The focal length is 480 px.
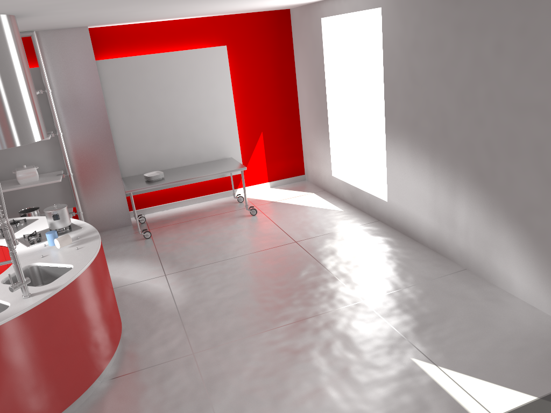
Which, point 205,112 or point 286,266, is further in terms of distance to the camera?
point 205,112

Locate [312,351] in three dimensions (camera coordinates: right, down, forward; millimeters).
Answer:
(278, 1084, 3553)

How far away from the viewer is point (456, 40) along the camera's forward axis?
3.96m

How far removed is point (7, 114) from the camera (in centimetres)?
360

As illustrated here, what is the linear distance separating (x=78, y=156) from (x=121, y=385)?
361cm

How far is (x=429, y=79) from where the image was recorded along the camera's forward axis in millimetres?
4391

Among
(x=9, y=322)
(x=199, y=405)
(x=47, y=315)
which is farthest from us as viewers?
(x=199, y=405)

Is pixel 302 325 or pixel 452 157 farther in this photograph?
pixel 452 157

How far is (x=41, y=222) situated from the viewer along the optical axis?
4.32 m

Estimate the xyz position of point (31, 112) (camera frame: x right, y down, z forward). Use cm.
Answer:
(-192, -74, 376)

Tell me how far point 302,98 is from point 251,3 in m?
2.24

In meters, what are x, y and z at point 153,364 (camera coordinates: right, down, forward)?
(-0.92, 1.20, 3.62)

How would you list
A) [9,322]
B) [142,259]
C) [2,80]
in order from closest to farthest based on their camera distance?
1. [9,322]
2. [2,80]
3. [142,259]

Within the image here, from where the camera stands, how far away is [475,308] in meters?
3.86

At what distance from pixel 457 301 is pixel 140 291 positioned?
297cm

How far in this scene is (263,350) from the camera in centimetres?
363

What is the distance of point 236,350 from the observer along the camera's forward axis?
3673mm

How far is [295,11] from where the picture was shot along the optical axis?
6.77m

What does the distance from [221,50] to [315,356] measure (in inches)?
177

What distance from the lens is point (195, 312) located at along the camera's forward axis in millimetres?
4268

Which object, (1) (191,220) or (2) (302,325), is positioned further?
(1) (191,220)

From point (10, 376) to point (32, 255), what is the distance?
107 centimetres

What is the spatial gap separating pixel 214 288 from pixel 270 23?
414 centimetres
